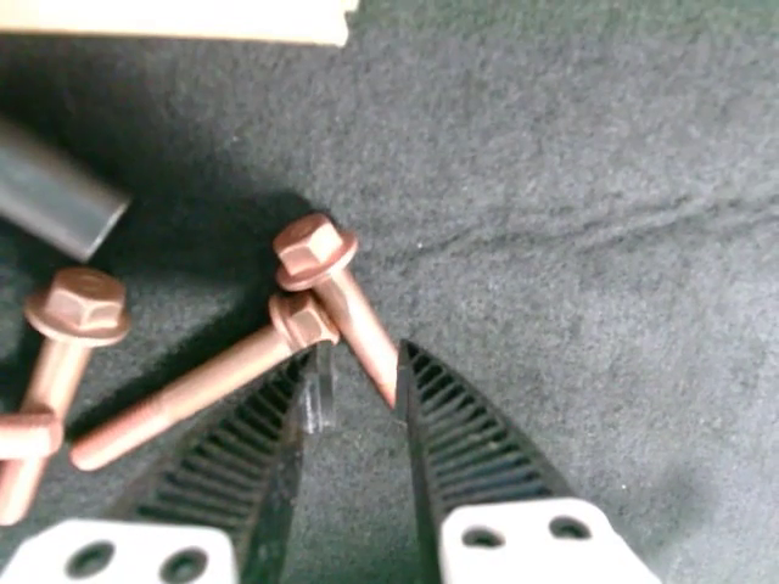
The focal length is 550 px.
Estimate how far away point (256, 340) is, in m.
0.147
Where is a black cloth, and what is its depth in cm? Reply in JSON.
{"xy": [609, 183], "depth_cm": 15.8}
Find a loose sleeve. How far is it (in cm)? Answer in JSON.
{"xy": [55, 201], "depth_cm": 11.9}
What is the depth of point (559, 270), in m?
0.168
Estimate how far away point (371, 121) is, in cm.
14.1
